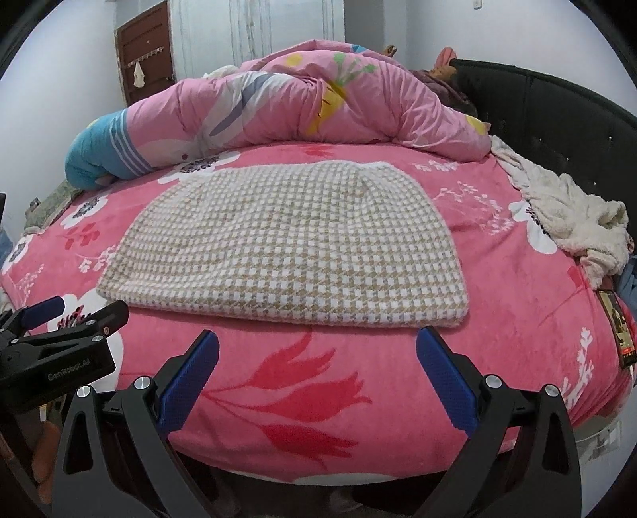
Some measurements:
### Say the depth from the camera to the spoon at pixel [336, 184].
I can't see the spoon here.

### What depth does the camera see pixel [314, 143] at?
64.3 centimetres, roughly.

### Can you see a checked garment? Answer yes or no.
yes

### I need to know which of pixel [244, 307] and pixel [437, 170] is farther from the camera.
pixel [437, 170]

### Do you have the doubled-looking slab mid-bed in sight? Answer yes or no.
yes

